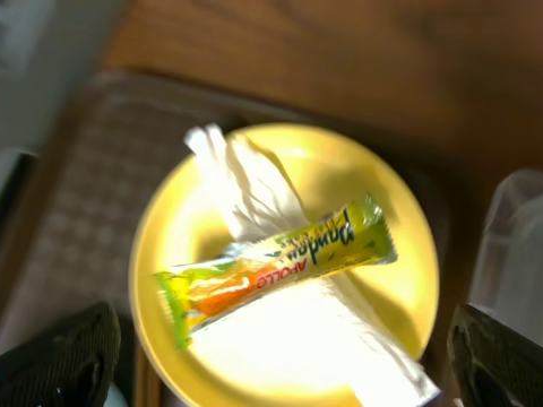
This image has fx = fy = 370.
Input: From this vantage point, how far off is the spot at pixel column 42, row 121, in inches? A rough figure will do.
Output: The camera is 10 in from the spot at pixel column 42, row 121.
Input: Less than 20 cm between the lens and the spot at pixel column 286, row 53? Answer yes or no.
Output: no
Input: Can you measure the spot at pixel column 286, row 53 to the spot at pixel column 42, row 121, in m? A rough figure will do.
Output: It's about 0.18 m.
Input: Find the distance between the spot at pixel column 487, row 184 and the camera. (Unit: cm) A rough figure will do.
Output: 25 cm or so.
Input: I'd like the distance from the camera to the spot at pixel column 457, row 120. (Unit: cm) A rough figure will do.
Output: Its depth is about 26 cm.
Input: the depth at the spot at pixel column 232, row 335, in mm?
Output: Estimated at 237 mm.
